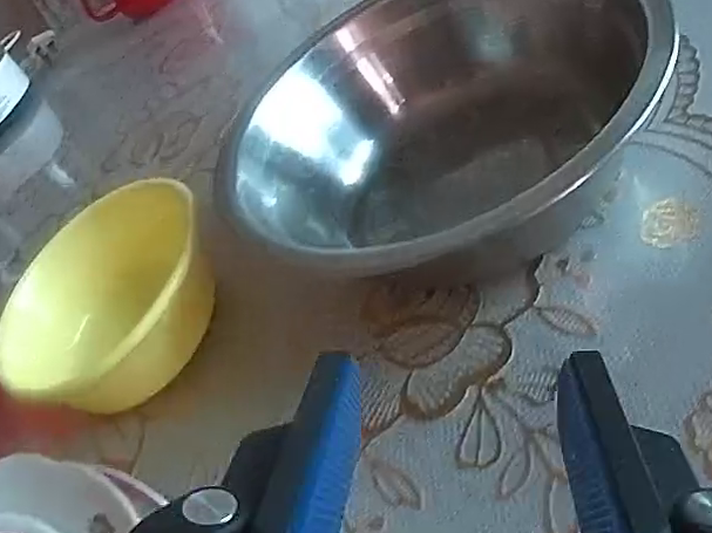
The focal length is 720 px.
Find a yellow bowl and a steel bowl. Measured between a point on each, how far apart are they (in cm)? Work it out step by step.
Yellow bowl: pixel (106, 299), depth: about 31.0 cm
Steel bowl: pixel (452, 111), depth: about 30.3 cm
Difference in the image plane: about 18.5 cm
Depth difference = 31.0 - 30.3 = 0.7 cm
Straight-line distance = sqrt(difference in the image plane^2 + depth difference^2) = sqrt(18.5^2 + 0.7^2) = 18.5 cm
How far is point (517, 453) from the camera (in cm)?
19.7
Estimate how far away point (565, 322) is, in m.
0.224
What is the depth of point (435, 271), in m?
0.230
